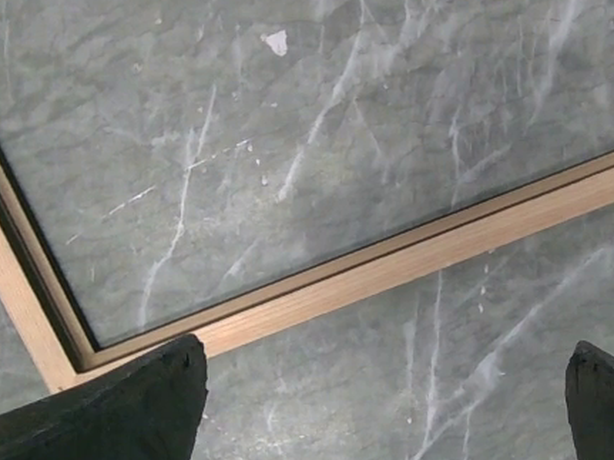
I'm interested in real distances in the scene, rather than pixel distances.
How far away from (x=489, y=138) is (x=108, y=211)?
0.180 m

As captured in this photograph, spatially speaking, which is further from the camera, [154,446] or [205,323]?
[205,323]

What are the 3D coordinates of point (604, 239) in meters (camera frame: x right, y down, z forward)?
(0.143, 0.004, 0.278)

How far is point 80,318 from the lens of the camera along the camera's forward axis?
1.026 ft

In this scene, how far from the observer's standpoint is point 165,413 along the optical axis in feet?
0.419

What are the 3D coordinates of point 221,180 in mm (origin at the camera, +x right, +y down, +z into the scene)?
(-38, -23, 298)

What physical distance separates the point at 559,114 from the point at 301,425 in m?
0.196

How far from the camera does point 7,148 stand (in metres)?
0.308

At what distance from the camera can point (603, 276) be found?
280mm

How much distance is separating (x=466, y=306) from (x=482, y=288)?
0.039 ft

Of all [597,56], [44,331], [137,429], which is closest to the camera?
[137,429]

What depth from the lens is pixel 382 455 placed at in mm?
303

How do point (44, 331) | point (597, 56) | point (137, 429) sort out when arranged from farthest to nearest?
point (44, 331), point (597, 56), point (137, 429)

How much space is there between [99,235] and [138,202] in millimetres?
25

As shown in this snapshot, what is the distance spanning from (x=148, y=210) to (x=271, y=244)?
5.9cm

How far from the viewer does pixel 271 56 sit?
0.949 ft

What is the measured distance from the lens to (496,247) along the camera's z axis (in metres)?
0.265

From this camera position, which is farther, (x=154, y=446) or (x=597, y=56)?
(x=597, y=56)

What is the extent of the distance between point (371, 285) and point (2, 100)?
0.186 metres

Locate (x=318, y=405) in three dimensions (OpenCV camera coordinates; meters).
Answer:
(0.006, 0.087, 0.304)

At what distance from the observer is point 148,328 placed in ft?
1.016

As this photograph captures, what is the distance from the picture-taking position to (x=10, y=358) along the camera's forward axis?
32.0 centimetres
